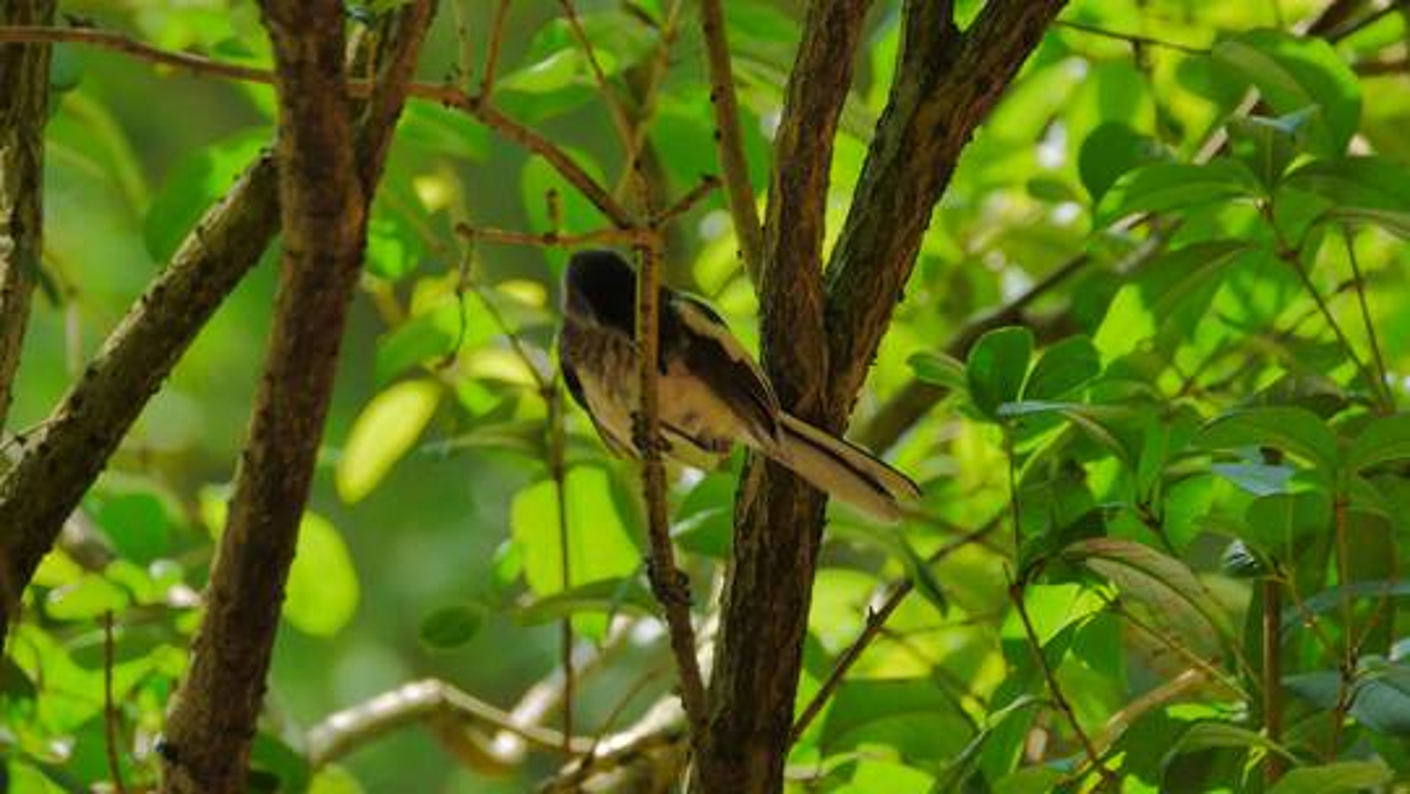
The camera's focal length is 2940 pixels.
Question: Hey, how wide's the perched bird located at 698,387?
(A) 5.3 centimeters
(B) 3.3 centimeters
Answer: A

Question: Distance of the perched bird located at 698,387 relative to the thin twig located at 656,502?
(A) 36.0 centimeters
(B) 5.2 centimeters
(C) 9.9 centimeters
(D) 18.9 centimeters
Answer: C

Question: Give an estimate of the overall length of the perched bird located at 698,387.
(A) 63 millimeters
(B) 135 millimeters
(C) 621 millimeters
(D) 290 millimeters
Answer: B

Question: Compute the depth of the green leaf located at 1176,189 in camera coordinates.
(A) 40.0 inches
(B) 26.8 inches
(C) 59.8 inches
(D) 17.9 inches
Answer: A

